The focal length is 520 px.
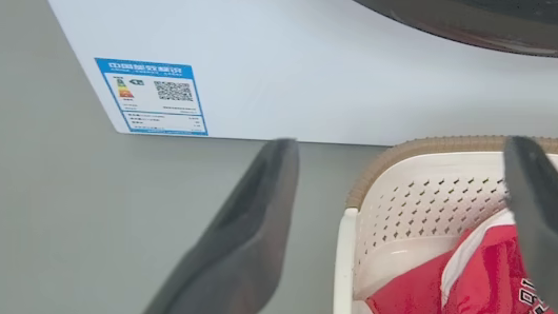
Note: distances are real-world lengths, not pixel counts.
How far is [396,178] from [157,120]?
0.225 meters

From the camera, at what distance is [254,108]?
0.467 m

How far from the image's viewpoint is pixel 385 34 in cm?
36.5

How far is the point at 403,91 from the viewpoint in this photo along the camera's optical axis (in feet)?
1.406

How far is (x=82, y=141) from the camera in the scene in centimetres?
53.6

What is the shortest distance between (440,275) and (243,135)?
0.723ft

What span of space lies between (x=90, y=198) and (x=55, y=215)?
29mm

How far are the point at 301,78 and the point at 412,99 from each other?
99 millimetres

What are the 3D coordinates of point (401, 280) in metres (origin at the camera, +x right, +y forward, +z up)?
(0.104, 0.440, -0.107)

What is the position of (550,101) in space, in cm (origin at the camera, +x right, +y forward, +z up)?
(24.1, 42.3, 4.8)

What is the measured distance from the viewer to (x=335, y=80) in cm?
42.3

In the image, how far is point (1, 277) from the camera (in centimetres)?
47.9

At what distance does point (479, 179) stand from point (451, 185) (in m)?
0.024

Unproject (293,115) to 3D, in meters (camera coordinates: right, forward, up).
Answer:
(0.013, 0.472, 0.037)

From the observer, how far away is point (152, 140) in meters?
0.539

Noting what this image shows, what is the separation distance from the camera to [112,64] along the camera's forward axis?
0.427 meters

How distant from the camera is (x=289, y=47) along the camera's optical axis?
1.293ft

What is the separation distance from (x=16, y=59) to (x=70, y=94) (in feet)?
0.222
